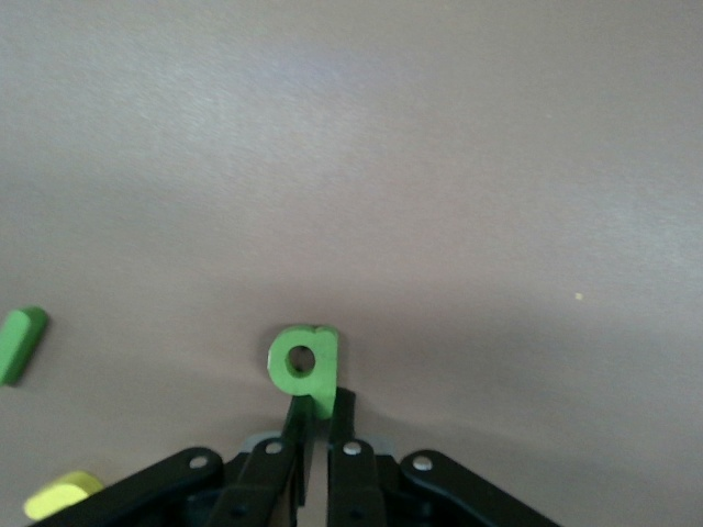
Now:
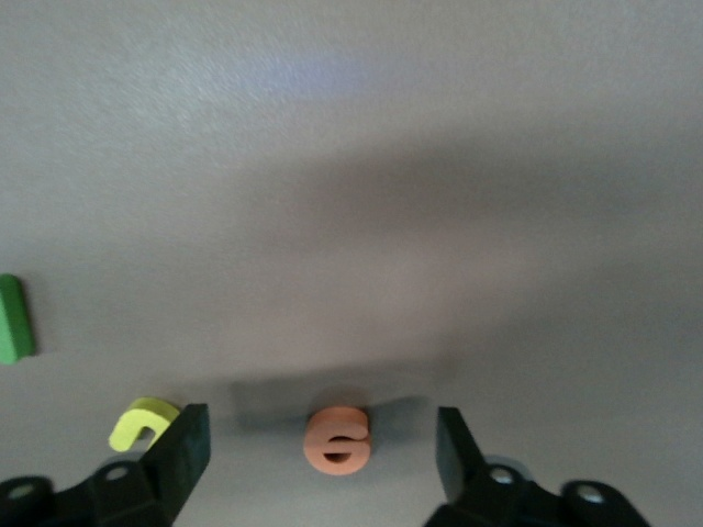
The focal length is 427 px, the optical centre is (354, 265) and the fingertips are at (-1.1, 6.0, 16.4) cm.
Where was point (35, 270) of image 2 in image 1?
[68, 318]
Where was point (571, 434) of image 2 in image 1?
out of view
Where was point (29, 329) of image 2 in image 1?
[24, 362]
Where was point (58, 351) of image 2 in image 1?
[36, 394]
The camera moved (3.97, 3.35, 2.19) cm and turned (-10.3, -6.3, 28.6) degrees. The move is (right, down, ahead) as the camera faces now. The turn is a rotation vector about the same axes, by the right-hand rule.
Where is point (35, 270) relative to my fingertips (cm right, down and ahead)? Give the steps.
In image 1: (68, 318)
Lens distortion: small
Without the rotation = (68, 318) rotated by (10.3, 6.3, -28.6) degrees = (173, 351)
Disparity in x = 173 − 35 = 138 px
Pixels from centre = 173 − 354 = -181 px
Depth = (focal length × move right − pixels from centre × move ahead) / disparity = (427 × 3.97 − (-181) × 2.19) / 138 = (1695.19 − (-396.39)) / 138 = 2091.58 / 138 = 15.2 cm
Right of the camera = (x − centre x) × depth / focal length = (35 − 354) × 15.2 / 427 = -11.4 cm
Down from the camera = (y − centre y) × depth / focal length = (270 − 265) × 15.2 / 427 = 0.2 cm
Offset = (right, down, depth) − fingertips = (-11.4, 0.2, 15.2) − (-1.1, 6.0, 16.4) = (-10.3, -5.8, -1.2) cm
If I closed now, would that point be between the fingertips? no
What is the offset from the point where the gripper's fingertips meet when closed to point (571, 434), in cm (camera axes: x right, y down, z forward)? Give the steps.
In image 1: out of view, so can't triangulate
Depth ≈ 16.1 cm
Right of the camera ≈ 8.3 cm
Down from the camera ≈ 6.5 cm
Offset = (right, down, depth) − fingertips = (8.3, 6.5, 16.1) − (-1.1, 6.0, 16.4) = (9.4, 0.5, -0.3) cm
If I closed now, would that point be between the fingertips? no
